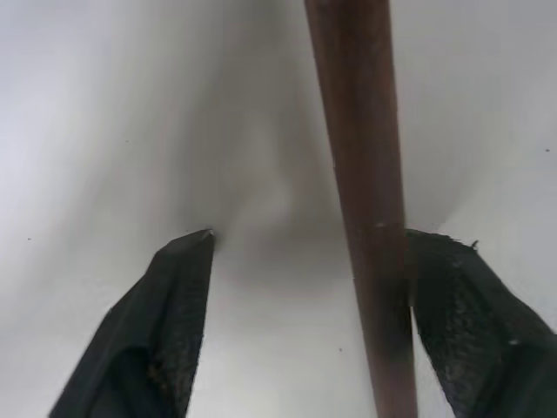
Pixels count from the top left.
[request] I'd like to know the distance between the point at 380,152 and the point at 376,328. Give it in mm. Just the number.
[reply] 46
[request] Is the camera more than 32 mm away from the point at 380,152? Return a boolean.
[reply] True
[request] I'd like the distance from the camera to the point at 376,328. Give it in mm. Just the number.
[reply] 86
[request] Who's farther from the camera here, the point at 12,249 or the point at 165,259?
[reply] point at 12,249
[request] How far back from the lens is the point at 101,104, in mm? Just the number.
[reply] 87
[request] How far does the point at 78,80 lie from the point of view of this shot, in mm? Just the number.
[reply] 84
